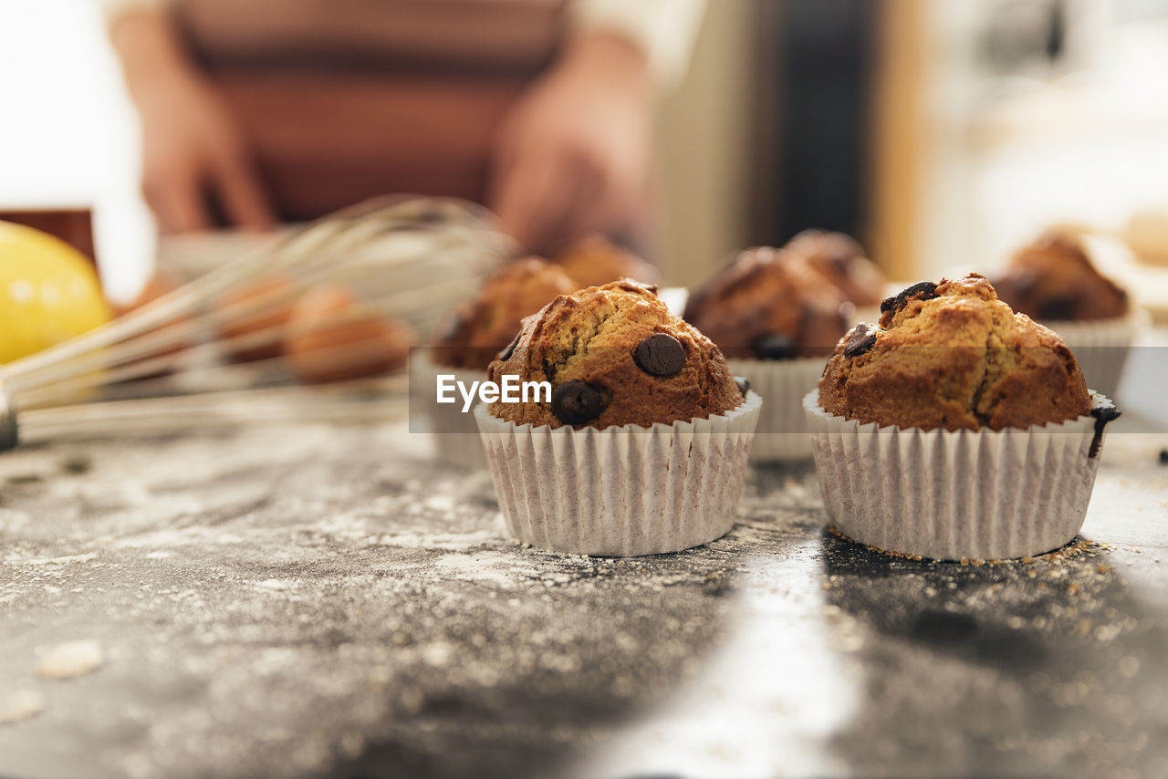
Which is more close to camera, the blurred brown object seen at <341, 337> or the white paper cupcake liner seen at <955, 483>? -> white paper cupcake liner
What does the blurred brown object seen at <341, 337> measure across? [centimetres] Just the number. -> 4.7
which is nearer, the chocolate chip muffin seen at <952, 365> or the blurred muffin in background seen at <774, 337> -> chocolate chip muffin
